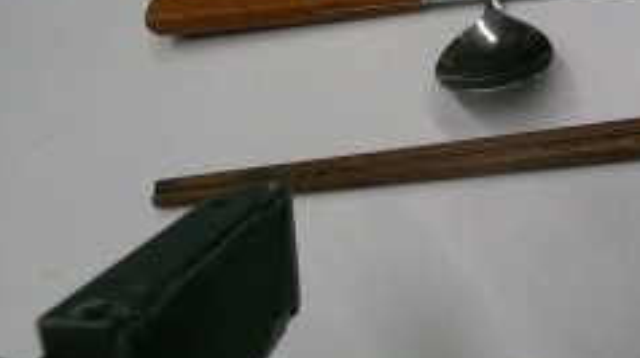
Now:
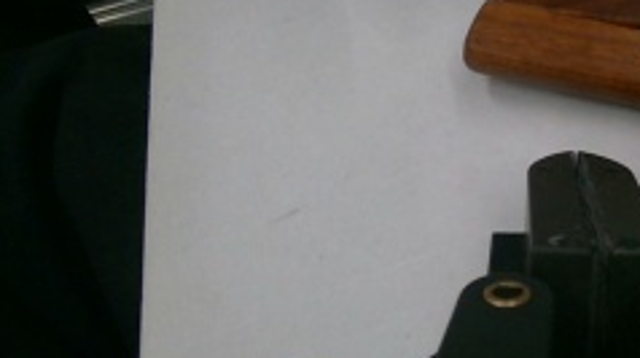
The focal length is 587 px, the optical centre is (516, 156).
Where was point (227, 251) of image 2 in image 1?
[1, 170]
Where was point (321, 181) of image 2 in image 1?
[66, 119]
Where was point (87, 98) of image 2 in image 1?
out of view
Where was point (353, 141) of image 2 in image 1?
[87, 95]
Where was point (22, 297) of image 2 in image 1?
out of view
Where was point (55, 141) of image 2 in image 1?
out of view
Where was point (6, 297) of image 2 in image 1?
out of view
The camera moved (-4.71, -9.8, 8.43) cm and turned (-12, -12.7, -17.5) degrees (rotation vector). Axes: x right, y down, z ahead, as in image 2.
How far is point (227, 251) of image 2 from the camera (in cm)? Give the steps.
Same point in image 1: (1, 170)
Lens distortion: small
With the camera's turn undone = (1, 170) rotated by (12, 12.7, 17.5) degrees = (214, -68)
Shift in y = -68 - 251 = -319 px
Pixels from centre = -68 - 156 = -224 px
Depth = (focal length * move down - pixels from centre * move ahead) / shift = (587 * (-9.8) - (-224) * 8.43) / (-319) = (-5752.6 - (-1888.32)) / (-319) = -3864.28 / (-319) = 12.1 cm
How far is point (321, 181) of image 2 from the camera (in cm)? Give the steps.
Same point in image 1: (66, 119)
Lens distortion: small
With the camera's turn undone = (66, 119) rotated by (12, 12.7, 17.5) degrees = (272, -101)
Shift in y = -101 - 181 = -282 px
Pixels from centre = -101 - 156 = -257 px
Depth = (focal length * move down - pixels from centre * move ahead) / shift = (587 * (-9.8) - (-257) * 8.43) / (-282) = (-5752.6 - (-2166.51)) / (-282) = -3586.09 / (-282) = 12.7 cm
